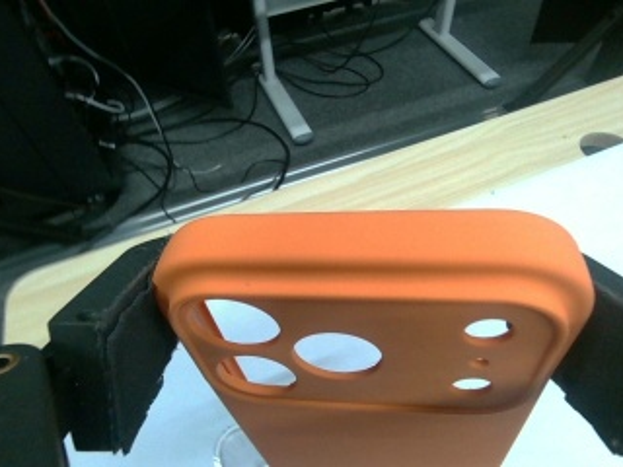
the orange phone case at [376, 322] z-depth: 7.1 centimetres.
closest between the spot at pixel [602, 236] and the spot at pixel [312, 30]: The spot at pixel [602, 236].
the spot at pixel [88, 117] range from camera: 128.9 centimetres.
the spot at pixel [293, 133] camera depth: 141.3 centimetres.
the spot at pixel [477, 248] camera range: 6.4 centimetres.
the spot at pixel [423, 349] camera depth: 7.5 centimetres.
